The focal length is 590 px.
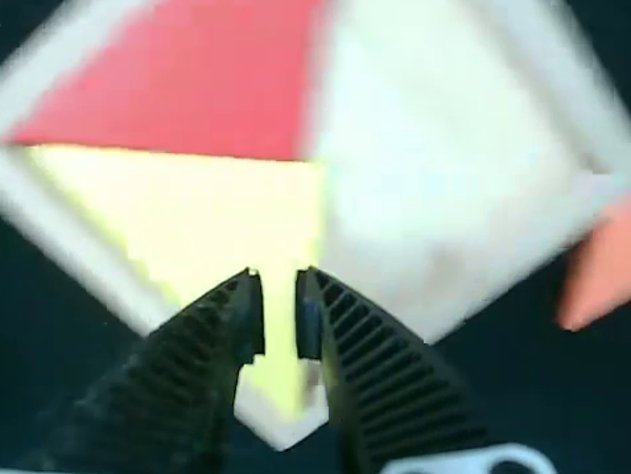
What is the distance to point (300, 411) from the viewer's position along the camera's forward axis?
167 mm

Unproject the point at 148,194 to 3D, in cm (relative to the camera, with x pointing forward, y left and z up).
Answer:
(14.8, 4.1, 1.0)

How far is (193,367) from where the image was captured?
0.101 m

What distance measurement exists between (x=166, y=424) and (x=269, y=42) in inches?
3.40

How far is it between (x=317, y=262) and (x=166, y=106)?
0.054 metres

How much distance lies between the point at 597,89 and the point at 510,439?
9.4 cm

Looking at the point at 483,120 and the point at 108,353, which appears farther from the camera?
the point at 108,353

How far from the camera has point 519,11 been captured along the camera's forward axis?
0.135 m

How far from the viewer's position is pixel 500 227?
0.501 feet

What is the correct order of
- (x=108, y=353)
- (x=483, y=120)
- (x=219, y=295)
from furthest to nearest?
(x=108, y=353)
(x=483, y=120)
(x=219, y=295)

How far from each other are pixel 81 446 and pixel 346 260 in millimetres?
84

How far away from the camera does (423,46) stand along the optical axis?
138 millimetres

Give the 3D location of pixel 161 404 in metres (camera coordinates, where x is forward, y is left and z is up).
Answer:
(0.093, 0.024, -0.026)

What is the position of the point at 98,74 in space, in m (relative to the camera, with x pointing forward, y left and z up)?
(0.139, 0.050, 0.038)

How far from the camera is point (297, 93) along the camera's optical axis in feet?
0.458

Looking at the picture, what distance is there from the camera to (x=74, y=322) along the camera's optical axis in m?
0.162

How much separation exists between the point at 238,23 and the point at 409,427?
94 millimetres

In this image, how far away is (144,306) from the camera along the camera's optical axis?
15.6 centimetres

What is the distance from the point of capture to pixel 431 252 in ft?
0.509

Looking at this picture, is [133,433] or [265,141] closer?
[133,433]

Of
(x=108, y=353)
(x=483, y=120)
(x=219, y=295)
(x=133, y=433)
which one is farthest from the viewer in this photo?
(x=108, y=353)

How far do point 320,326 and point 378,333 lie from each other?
1.4cm
